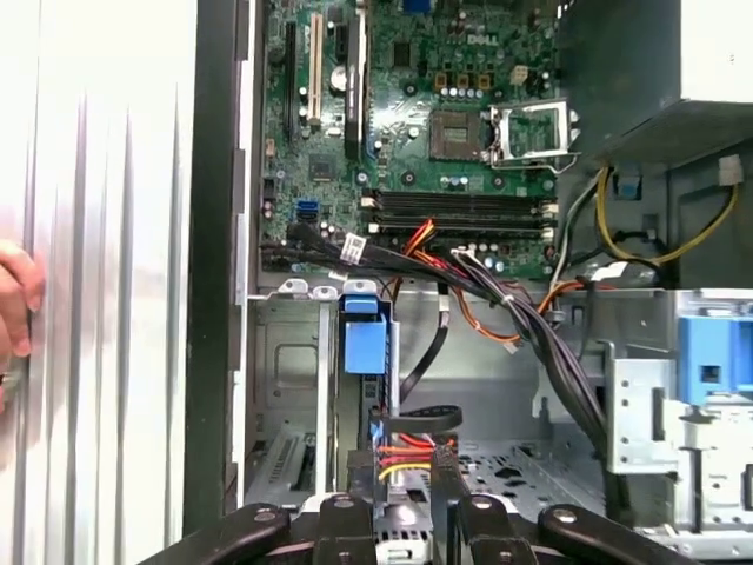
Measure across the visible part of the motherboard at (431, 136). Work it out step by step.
Actual size ≈ 24.3 cm
Opposite edges: (264, 131), (565, 140)
Apparent size = sqrt((565 - 264)^2 + (140 - 131)^2) = 301 px
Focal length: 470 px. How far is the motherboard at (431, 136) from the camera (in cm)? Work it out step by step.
Distance from the camera = focal length * actual size / apparent size = 470 * 24.3 / 301 = 37.9 cm
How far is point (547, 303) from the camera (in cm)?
36.8
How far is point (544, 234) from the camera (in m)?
0.371
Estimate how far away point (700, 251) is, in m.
0.362
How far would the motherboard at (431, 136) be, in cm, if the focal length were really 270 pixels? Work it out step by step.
Distance from the camera = focal length * actual size / apparent size = 270 * 24.3 / 301 = 21.8 cm
